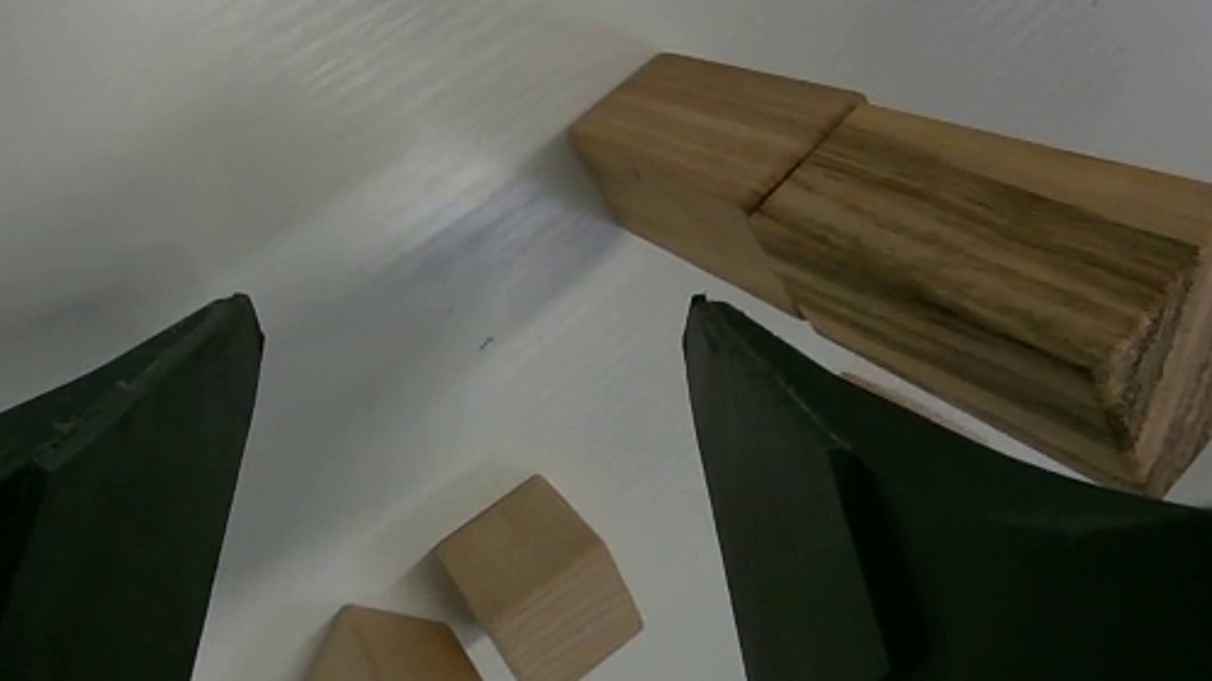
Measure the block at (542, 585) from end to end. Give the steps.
True span ≈ 4.0 cm
Endpoints: (491, 508), (595, 664)
Apparent span = √((595 − 491)² + (664 − 508)²) = 187 px
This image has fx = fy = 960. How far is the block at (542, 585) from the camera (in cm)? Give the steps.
Distance = focal length × true span ÷ apparent span = 960 × 4.0 ÷ 187 = 20.5 cm
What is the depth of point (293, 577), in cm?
20.2
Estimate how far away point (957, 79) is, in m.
0.25
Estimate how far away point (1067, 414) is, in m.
0.12
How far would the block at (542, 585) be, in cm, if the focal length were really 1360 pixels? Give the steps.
Distance = focal length × true span ÷ apparent span = 1360 × 4.0 ÷ 187 = 29.1 cm
